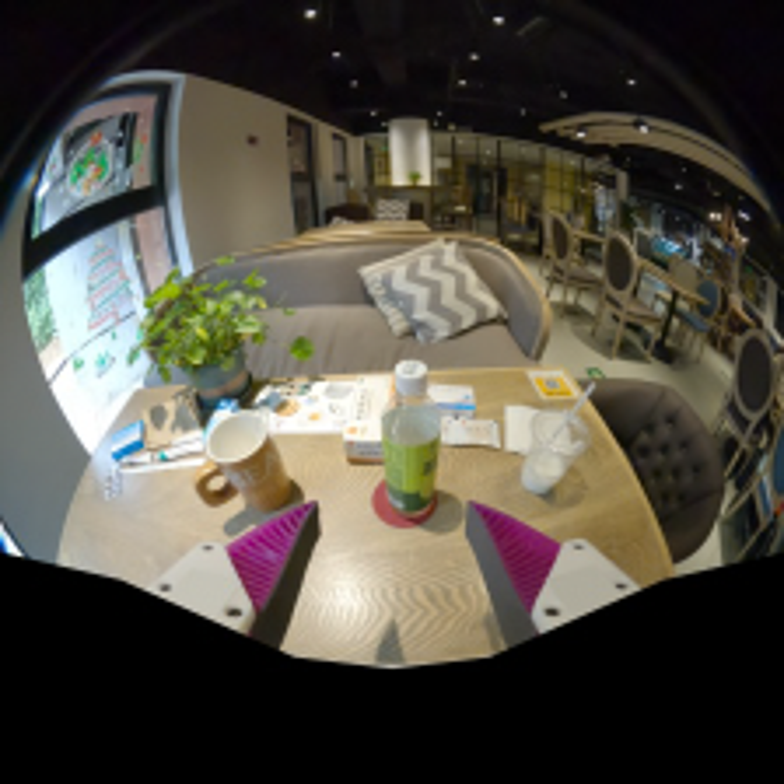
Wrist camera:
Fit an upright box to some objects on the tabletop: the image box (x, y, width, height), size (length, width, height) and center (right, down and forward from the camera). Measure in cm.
- clear cup with straw: [522, 385, 73, 109]; [9.5, 8.1, 11.5]; [22.9, 8.2, 39.3] cm
- brown ceramic mug: [196, 410, 94, 101]; [12.5, 8.9, 12.7]; [-20.5, 10.7, 37.4] cm

